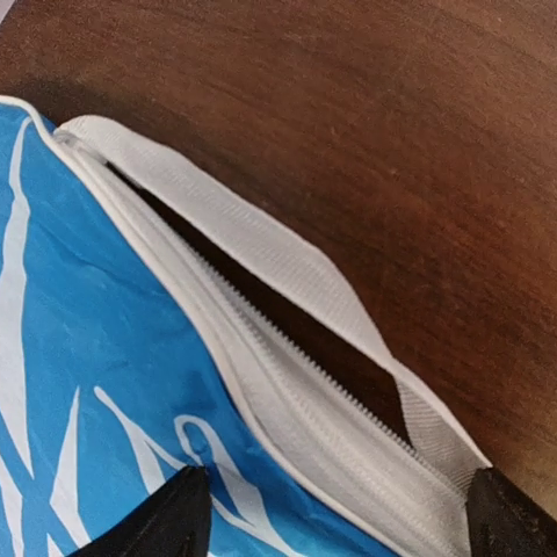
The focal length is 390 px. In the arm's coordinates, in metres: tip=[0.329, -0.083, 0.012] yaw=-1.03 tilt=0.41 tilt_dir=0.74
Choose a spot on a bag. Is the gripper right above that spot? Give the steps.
Bag: at (118, 368)
Where the gripper would land: (340, 492)
Gap right in the picture ≈ -0.057 m
Gap up in the picture ≈ 0.033 m
Picture right, in the arm's axes = (cos(yaw), sin(yaw)) = (cos(-1.03), sin(-1.03)) = (0.515, -0.857)
Picture up, in the arm's axes = (-sin(yaw), cos(yaw)) = (0.857, 0.515)
Move = gap right · picture right + gap up · picture up = -0.057 · (0.515, -0.857) + 0.033 · (0.857, 0.515) = (-0.001, 0.066) m
Goal = tip + move = (0.329, -0.083) + (-0.001, 0.066) = (0.328, -0.017) m
Length of the move = √((-0.001)² + 0.066²) = 0.066 m
Lined up (within 0.02 m)? 0.066 ≥ 0.02, so no
